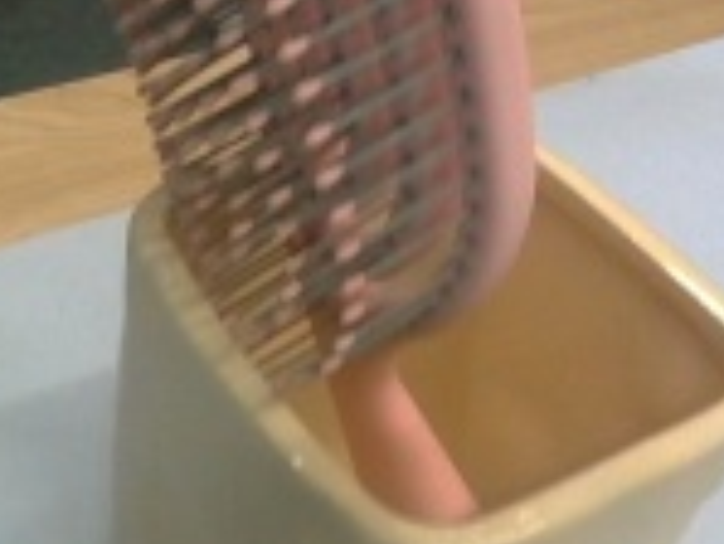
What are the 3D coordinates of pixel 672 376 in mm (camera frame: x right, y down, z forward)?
(51, 18, 183)

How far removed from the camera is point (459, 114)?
0.382 feet

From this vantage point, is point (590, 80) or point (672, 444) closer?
point (672, 444)

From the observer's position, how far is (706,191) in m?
0.401

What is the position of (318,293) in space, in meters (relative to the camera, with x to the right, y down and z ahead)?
(-0.006, 0.003, 0.130)

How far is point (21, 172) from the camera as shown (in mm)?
361

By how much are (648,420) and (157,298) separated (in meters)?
0.090

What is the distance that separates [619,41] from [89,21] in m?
1.155

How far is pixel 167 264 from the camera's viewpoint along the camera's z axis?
0.155 metres

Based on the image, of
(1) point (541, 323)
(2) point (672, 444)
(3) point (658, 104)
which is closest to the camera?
(2) point (672, 444)

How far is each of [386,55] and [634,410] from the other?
0.337 ft

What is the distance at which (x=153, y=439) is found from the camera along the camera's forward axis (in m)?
0.173

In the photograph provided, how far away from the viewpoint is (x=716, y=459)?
6.26 inches

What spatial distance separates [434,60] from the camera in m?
0.112

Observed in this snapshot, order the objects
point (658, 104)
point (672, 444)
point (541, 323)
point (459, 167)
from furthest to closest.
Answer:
point (658, 104) → point (541, 323) → point (672, 444) → point (459, 167)

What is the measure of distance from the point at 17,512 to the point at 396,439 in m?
0.118

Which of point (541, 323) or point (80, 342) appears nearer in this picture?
point (541, 323)

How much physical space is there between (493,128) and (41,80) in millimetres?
1376

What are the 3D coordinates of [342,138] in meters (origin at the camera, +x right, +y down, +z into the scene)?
(-0.003, -0.014, 0.117)

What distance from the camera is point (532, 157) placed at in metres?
0.122

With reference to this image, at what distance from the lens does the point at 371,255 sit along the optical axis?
0.127 metres

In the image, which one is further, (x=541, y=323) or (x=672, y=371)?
(x=541, y=323)

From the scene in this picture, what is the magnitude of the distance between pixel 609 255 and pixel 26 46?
4.558 feet
